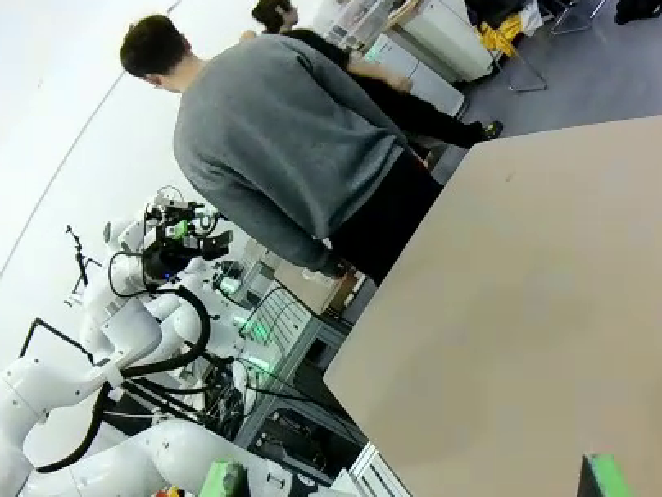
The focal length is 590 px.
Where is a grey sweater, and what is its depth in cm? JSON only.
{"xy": [284, 143], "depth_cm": 139.8}
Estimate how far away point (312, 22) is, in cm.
380.0
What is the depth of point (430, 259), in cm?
108.1
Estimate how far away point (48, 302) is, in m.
3.588
